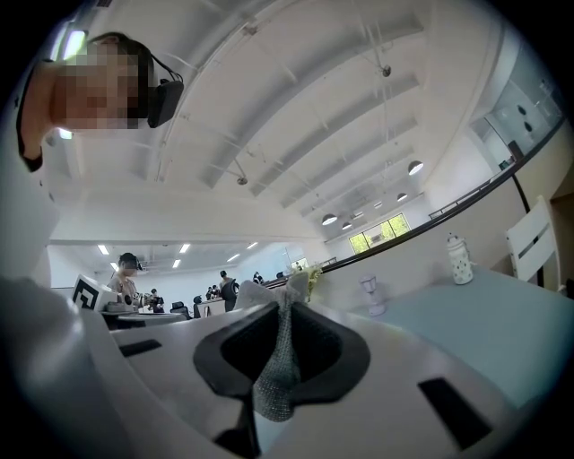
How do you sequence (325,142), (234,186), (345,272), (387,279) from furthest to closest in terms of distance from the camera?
(234,186), (325,142), (345,272), (387,279)

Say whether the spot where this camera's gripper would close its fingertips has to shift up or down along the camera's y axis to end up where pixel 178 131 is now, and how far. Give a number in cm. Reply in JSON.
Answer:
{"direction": "up", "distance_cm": 157.0}

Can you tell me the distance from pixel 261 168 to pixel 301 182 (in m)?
1.496

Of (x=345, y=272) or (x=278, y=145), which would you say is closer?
(x=345, y=272)

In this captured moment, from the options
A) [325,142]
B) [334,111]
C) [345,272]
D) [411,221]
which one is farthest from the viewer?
[411,221]

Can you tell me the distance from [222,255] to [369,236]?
246.07 inches

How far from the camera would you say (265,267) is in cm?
568.0

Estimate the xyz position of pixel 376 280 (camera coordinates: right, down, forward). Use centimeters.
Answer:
(42.3, 22.1, 56.1)

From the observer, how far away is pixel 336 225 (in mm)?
5840

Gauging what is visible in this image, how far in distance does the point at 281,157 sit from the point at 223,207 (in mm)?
1919

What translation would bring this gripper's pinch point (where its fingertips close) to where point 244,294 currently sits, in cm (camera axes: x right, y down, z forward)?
(-3.8, 1.1, 2.5)

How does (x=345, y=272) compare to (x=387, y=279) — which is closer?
(x=387, y=279)

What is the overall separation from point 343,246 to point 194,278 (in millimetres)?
6276

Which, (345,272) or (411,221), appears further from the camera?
(411,221)

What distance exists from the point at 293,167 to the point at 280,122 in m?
1.347

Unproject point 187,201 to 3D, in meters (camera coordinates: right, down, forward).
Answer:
(-2.185, -0.717, 2.549)

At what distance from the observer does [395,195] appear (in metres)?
4.577

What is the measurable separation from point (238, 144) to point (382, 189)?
18.083 ft

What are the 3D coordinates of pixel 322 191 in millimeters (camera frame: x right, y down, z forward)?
(1281, -1556, 4756)

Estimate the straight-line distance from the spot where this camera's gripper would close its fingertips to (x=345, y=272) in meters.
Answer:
0.643

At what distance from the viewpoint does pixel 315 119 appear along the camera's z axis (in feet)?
7.739

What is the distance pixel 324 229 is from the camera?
19.341 ft

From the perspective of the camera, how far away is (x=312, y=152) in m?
3.190

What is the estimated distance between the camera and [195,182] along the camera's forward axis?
8.422ft

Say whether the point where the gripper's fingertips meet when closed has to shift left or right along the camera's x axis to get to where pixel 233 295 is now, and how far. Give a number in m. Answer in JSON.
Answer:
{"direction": "left", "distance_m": 0.406}

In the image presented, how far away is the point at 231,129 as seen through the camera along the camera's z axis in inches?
76.72

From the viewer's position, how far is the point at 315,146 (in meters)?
2.860
